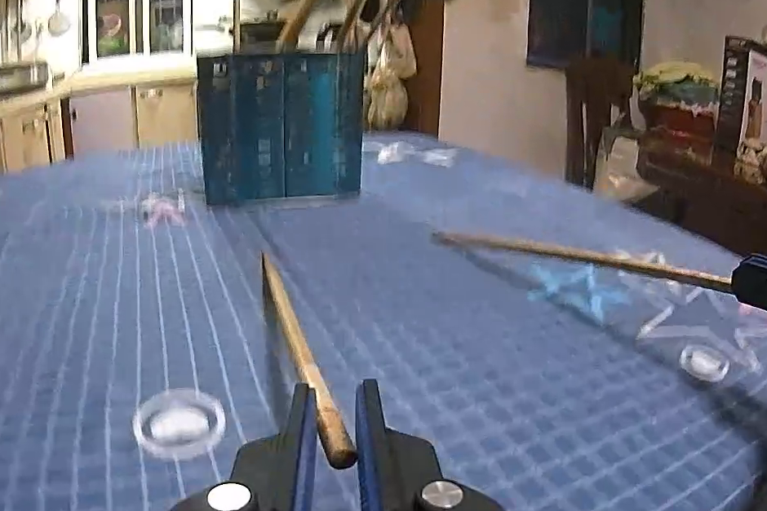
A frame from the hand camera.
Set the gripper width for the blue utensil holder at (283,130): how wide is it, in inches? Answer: approximately 5.8in
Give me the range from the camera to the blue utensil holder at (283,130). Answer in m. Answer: approximately 0.415m
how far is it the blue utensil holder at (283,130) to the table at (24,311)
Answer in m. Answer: approximately 0.258m
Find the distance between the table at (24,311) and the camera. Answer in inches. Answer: approximately 10.1in
